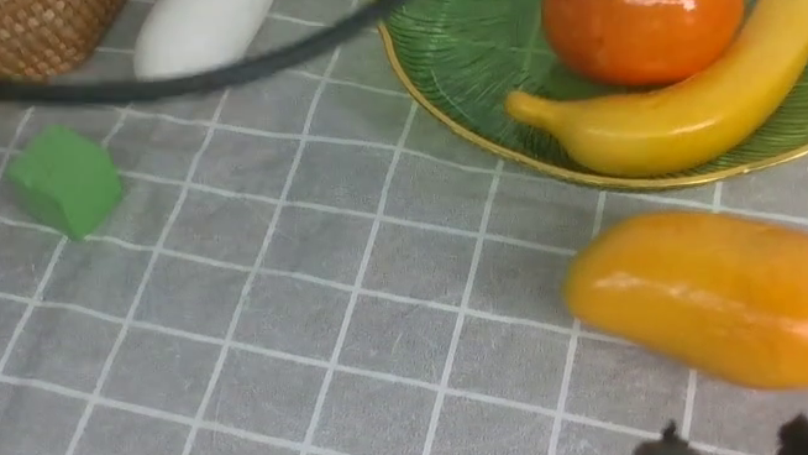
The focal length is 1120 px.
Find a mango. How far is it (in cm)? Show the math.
Pixel: (734, 298)
Edges: (710, 375), (761, 221)
Size in pixels = sqrt((761 - 710)^2 + (375 - 221)^2) = 162 px
Real size: about 6.2 cm
Depth = focal length * real size / size in pixels = 1120 * 6.2 / 162 = 42.9 cm
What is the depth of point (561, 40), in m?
0.518
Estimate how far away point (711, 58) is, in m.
0.498
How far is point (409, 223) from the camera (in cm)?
51.8
